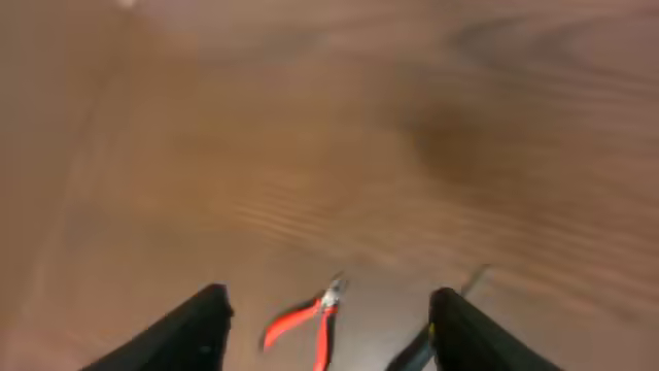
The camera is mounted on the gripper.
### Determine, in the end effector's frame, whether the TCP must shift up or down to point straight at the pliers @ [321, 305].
down

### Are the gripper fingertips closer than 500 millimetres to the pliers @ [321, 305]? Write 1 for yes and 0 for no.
1

